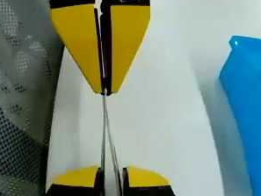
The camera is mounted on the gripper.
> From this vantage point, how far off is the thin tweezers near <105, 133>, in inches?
Approximately 6.1 inches.
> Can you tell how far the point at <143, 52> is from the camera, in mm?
Approximately 211 millimetres.
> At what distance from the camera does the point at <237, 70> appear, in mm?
Approximately 159 millimetres.
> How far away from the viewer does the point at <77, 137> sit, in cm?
Approximately 14.9 centimetres.
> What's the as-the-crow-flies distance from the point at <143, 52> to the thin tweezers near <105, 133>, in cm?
Approximately 10.7 centimetres.
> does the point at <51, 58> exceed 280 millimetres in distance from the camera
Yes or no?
No.
